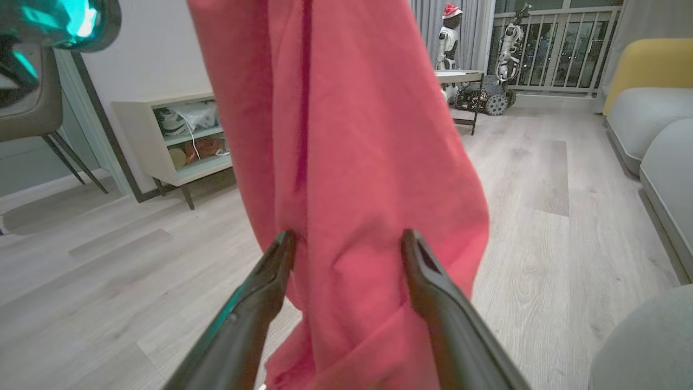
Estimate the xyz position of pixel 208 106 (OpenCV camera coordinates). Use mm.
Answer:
(-720, -466, 1416)

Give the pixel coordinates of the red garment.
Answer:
(352, 136)

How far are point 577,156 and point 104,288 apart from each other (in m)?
2.396

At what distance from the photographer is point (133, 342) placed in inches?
26.87

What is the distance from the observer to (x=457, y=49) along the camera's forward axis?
300.3 cm

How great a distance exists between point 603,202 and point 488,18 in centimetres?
274.2

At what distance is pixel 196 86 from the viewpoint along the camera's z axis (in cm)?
151.9

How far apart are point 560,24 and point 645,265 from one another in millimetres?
3138

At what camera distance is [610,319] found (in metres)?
0.648

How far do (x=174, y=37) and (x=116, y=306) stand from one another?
1.320 metres

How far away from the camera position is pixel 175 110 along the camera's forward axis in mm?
1318

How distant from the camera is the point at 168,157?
124.3cm

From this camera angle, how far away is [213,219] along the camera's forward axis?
120.6cm

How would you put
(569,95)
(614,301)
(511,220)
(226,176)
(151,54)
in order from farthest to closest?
(569,95)
(226,176)
(151,54)
(511,220)
(614,301)

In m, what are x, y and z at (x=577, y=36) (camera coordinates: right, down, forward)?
(2.418, -1.651, 2.710)

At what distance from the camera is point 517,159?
5.354ft

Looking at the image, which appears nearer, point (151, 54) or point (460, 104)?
point (151, 54)

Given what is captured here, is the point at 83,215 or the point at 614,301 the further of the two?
the point at 83,215
